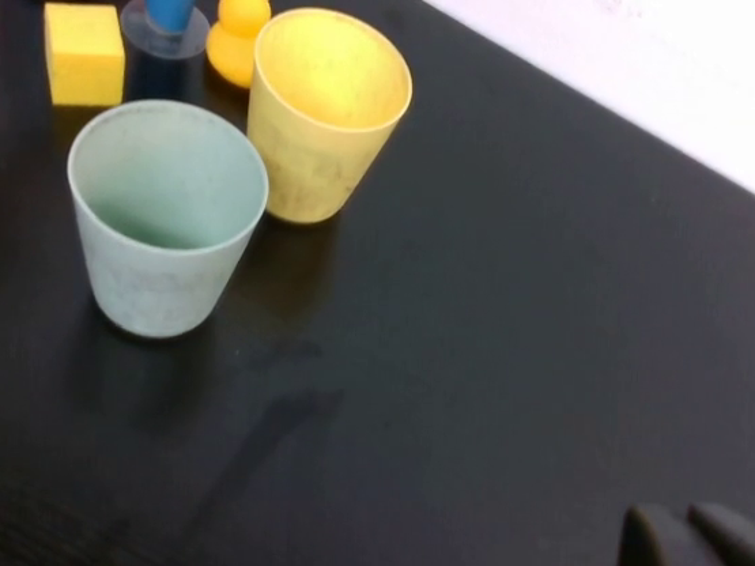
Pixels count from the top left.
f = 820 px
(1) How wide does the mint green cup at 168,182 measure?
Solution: 86 millimeters
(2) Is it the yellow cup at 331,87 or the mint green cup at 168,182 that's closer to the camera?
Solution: the mint green cup
